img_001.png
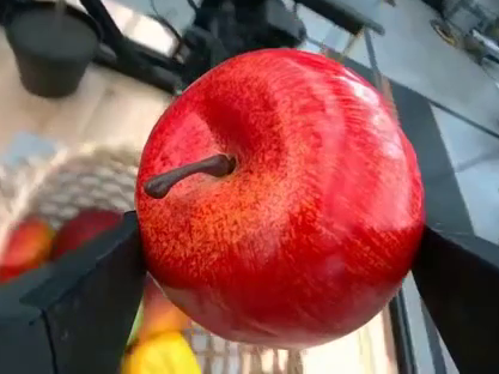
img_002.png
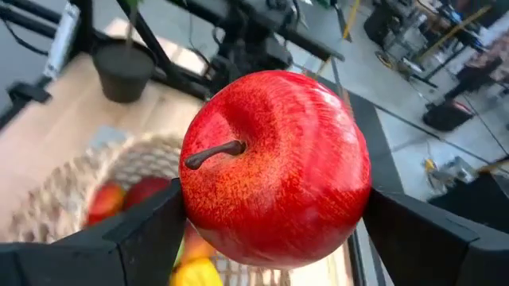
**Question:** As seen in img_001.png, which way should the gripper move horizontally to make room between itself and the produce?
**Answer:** right

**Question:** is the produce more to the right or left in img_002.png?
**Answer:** left

